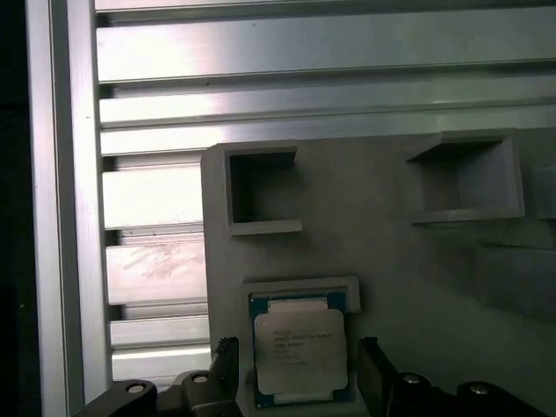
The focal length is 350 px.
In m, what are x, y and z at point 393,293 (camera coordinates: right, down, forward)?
(0.060, 0.044, 0.180)

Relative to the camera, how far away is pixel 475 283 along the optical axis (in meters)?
0.181

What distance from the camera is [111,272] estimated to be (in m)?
0.184

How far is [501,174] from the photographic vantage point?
15.0 centimetres

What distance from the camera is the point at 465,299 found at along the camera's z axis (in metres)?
0.181

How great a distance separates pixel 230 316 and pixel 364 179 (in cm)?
9.9

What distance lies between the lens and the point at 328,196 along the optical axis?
182 millimetres

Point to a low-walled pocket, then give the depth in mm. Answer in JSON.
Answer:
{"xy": [300, 284], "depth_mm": 169}

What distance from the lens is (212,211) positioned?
18.1 centimetres

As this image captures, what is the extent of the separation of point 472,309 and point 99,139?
0.220 meters

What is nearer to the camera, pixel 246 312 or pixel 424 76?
pixel 246 312

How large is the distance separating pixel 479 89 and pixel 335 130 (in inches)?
3.32

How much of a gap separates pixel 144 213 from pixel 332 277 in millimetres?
105

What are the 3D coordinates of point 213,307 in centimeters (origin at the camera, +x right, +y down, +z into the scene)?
(-3.3, 5.1, 17.8)

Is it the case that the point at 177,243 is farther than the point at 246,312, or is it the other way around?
the point at 177,243

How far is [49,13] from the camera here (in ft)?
0.623

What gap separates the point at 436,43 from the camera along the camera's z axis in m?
0.194

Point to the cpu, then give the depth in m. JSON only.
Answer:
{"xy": [298, 354], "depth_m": 0.162}
